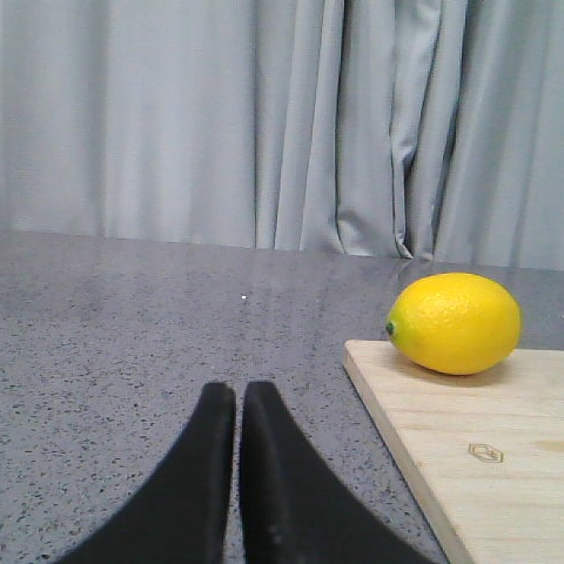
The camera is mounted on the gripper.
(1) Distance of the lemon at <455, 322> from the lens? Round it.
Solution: In camera coordinates, the lemon at <455, 322> has a depth of 0.36 meters.
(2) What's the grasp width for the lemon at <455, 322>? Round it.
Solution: The breadth of the lemon at <455, 322> is about 0.08 meters.
